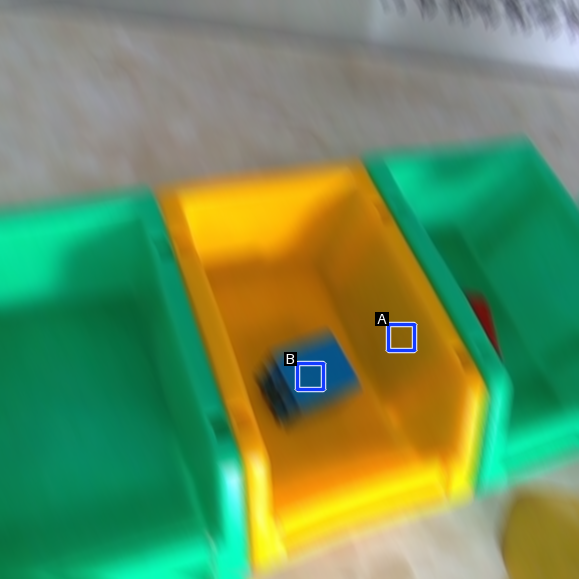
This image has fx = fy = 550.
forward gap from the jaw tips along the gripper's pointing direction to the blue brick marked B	17.6 centimeters
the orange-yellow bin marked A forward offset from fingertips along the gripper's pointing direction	18.9 centimeters
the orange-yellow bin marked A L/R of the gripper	Right
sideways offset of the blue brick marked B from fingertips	Right by 4.3 centimeters
